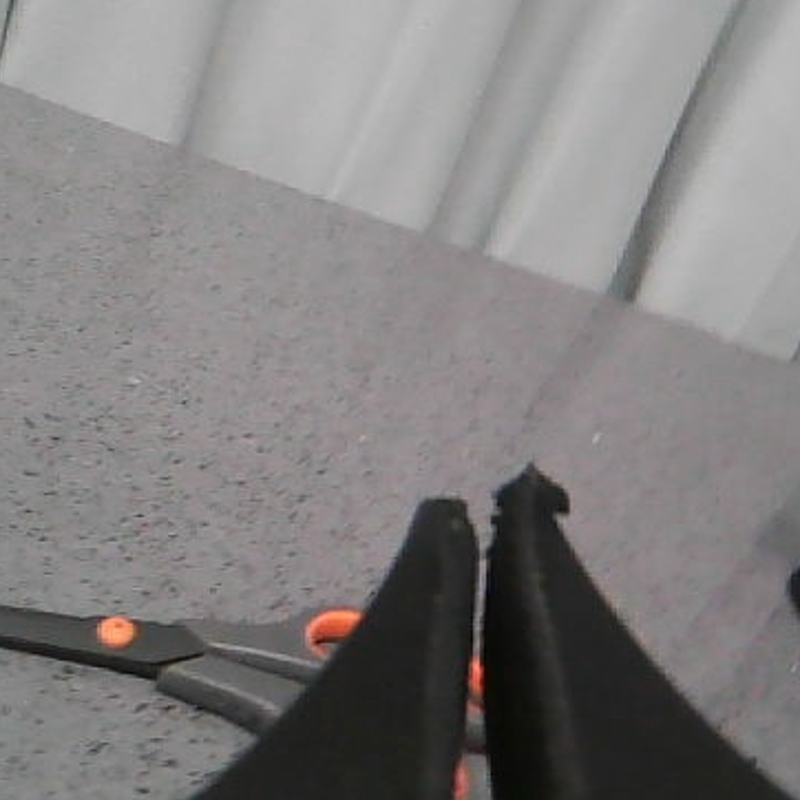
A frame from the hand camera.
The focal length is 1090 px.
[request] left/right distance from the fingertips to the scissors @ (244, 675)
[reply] 2.6 in left
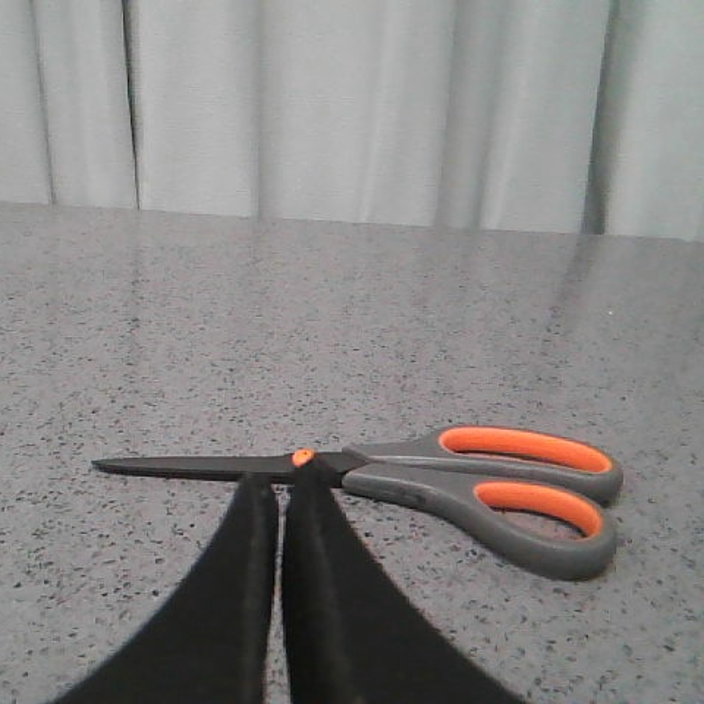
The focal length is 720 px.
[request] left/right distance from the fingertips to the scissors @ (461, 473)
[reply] 2.8 in right
